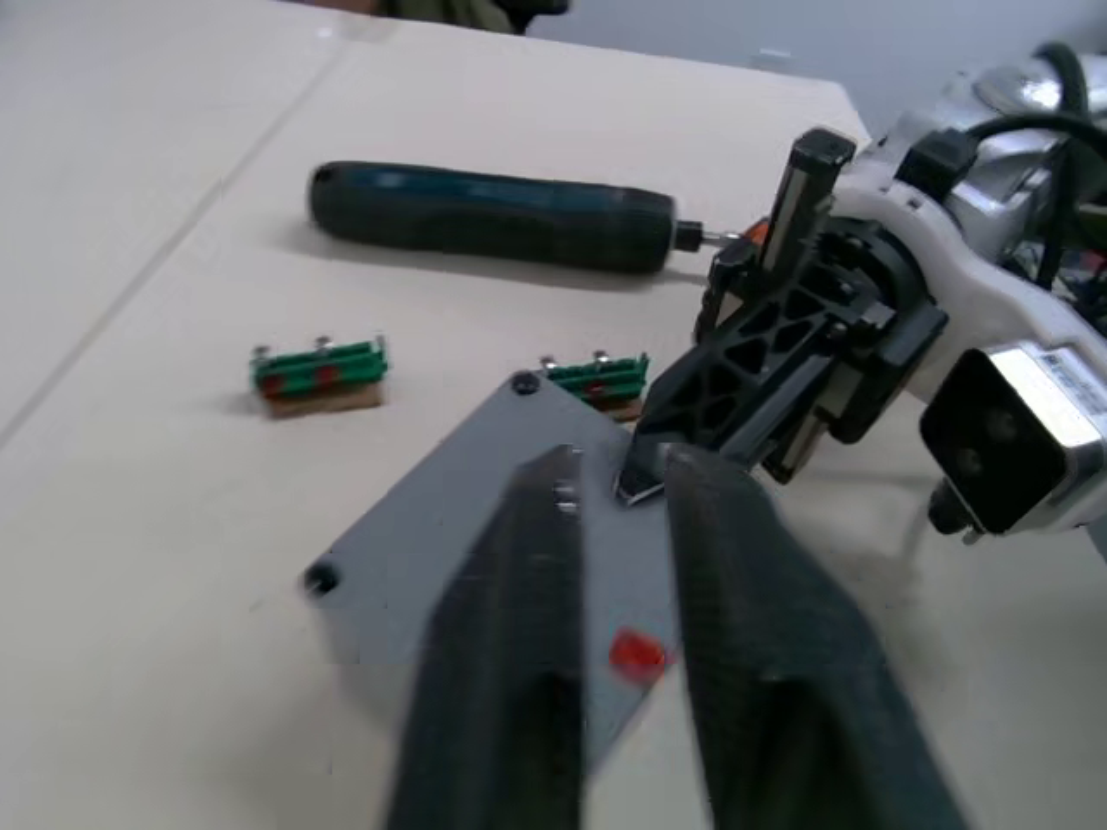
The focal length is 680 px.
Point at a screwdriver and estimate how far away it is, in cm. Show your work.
Location: (393, 206)
Edges: (519, 258), (527, 180)
Span in the image = √((527 - 519)² + (258 - 180)²) = 78 px
Real span ≈ 3.6 cm
Depth = focal length × real span / span in the image = 680 × 3.6 / 78 = 31.4 cm
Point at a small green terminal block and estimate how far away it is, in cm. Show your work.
Location: (332, 379)
Edges: (252, 383), (388, 367)
Span in the image = √((388 - 252)² + (383 - 367)²) = 137 px
Real span ≈ 4.8 cm
Depth = focal length × real span / span in the image = 680 × 4.8 / 137 = 23.8 cm
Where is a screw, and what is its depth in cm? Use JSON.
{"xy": [524, 381], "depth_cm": 17.8}
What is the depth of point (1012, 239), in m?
0.220
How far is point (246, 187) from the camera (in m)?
0.357
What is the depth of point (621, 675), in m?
0.133
